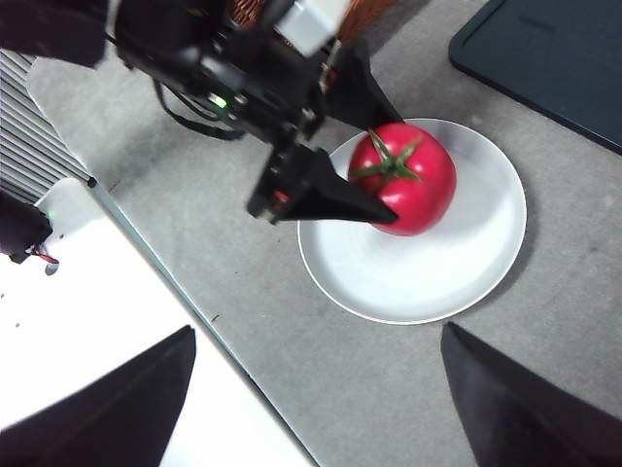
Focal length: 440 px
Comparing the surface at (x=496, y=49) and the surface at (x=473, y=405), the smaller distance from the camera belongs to the surface at (x=473, y=405).
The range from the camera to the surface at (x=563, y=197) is 0.343 m.
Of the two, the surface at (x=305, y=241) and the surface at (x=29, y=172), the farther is the surface at (x=29, y=172).
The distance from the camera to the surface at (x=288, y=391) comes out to 0.355 m.
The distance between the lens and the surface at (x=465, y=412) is 0.107 m.
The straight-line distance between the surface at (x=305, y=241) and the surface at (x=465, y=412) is 0.285 m.
